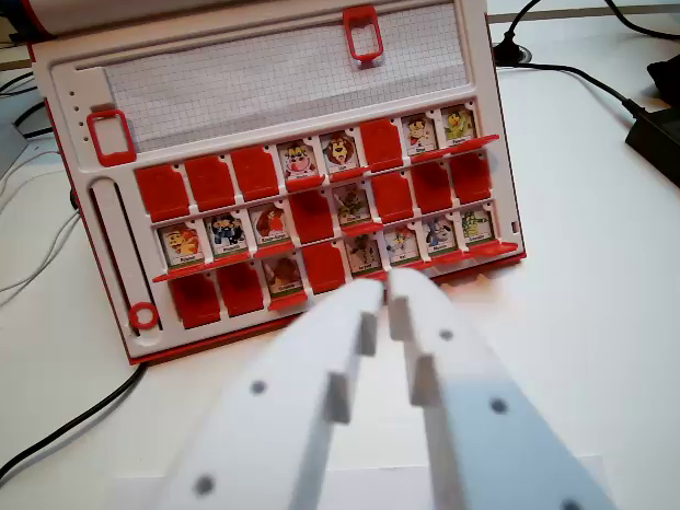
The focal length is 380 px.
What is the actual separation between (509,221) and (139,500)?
1.028 ft

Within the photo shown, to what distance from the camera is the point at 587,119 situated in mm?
405

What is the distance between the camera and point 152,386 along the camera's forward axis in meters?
0.275

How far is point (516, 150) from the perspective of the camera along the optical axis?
0.387 metres

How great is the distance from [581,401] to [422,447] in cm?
10.7

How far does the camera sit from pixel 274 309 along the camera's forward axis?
0.274m

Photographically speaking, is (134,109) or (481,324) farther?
(481,324)

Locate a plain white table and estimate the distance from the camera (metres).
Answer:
(606, 300), 0.282 metres

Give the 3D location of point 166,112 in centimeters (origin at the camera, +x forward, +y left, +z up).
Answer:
(25.4, 11.5, 9.6)

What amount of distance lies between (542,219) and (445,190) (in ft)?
0.362

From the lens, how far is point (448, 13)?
26.6cm

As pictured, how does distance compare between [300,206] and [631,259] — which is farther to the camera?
[631,259]

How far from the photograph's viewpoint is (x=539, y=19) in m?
0.546

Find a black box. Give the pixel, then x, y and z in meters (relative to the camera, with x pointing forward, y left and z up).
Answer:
(663,138), at (0.340, -0.297, 0.108)

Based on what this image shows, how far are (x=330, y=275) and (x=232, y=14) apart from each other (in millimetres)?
187

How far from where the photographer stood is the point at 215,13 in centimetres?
24.5

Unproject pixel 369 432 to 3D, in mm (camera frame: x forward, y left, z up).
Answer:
(247, -19, -115)

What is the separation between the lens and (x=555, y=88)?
444 millimetres
